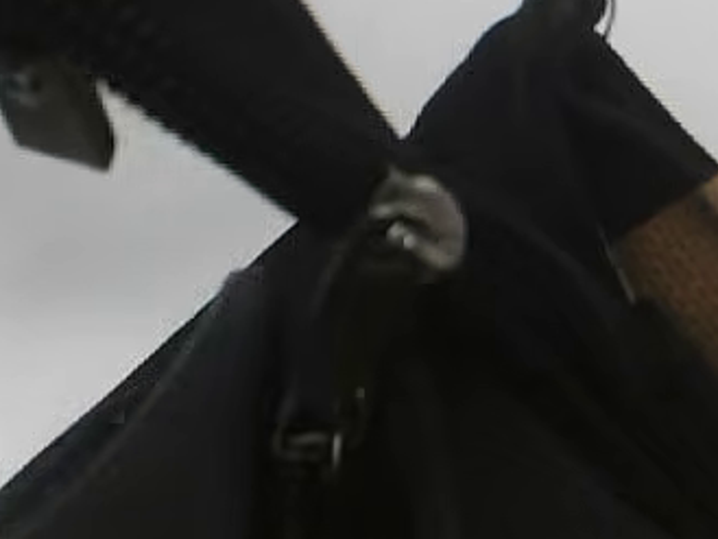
distance from camera to point (474,367), in mm? No need to be exact. Just the number.
99
distance from camera to point (636,149), in mm? No need to be exact. Just the number.
131
distance from camera to point (234,319), in mm? No need to be exact. Just the number.
105
distance from camera to point (363,332), in mm? No need to be exact. Just the number.
98
distance from camera to point (151,341), in mm? No need to be exact. Just the number.
304
